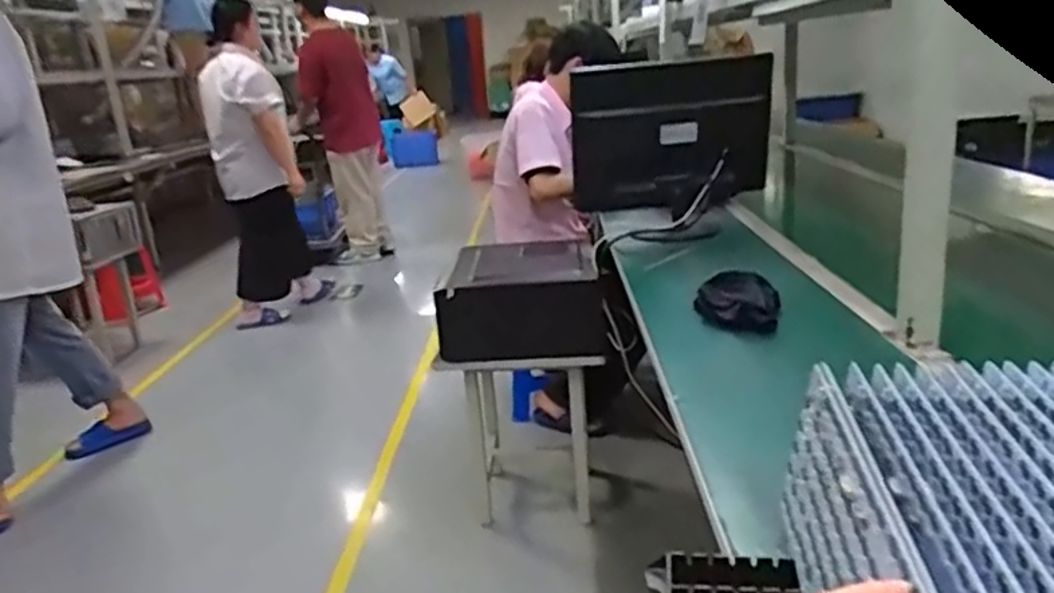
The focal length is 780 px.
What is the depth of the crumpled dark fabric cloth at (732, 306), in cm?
112.7
